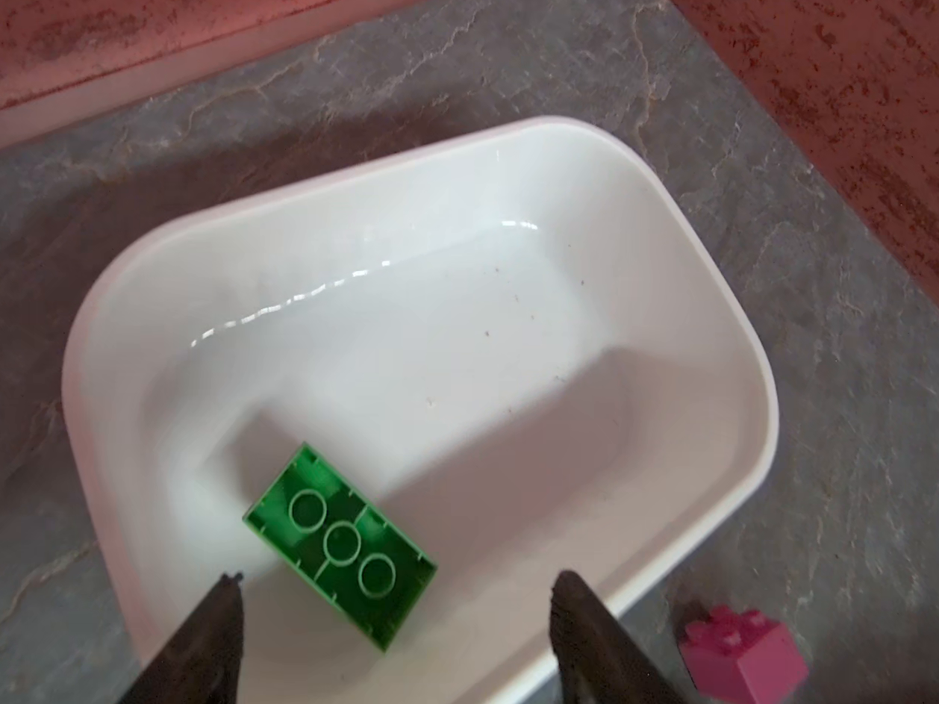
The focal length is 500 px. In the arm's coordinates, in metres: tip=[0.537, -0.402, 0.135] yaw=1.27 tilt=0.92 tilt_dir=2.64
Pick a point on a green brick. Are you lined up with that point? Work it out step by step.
Green brick: pixel (343, 547)
Spot straight below the gripper: (326, 586)
Error right in the image ≈ 0.005 m
Error up in the image ≈ 0.011 m
Image right, in the arm's axes = (cos(yaw), sin(yaw)) = (cos(1.27), sin(1.27)) = (0.296, 0.955)
Image up, in the arm's axes = (-sin(yaw), cos(yaw)) = (-0.955, 0.296)
Move = error right × image right + error up × image up = 0.005 × (0.296, 0.955) + 0.011 × (-0.955, 0.296) = (-0.009, 0.008) m
Target = tip + move = (0.537, -0.402) + (-0.009, 0.008) = (0.528, -0.394) m
Length of the move = √((-0.009)² + 0.008²) = 0.012 m
Lined up (within 0.02 m)? 0.012 < 0.02, so yes
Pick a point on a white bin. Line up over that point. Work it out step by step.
White bin: pixel (719, 304)
Spot straight below the gripper: (326, 586)
Error right in the image ≈ 0.161 m
Error up in the image ≈ 0.101 m
Image right, in the arm's axes = (cos(yaw), sin(yaw)) = (cos(1.27), sin(1.27)) = (0.296, 0.955)
Image up, in the arm's axes = (-sin(yaw), cos(yaw)) = (-0.955, 0.296)
Move = error right × image right + error up × image up = 0.161 × (0.296, 0.955) + 0.101 × (-0.955, 0.296) = (-0.049, 0.184) m
Target = tip + move = (0.537, -0.402) + (-0.049, 0.184) = (0.488, -0.218) m
Length of the move = √((-0.049)² + 0.184²) = 0.190 m
Lined up before the move (within 0.02 m)? 0.190 ≥ 0.02, so no
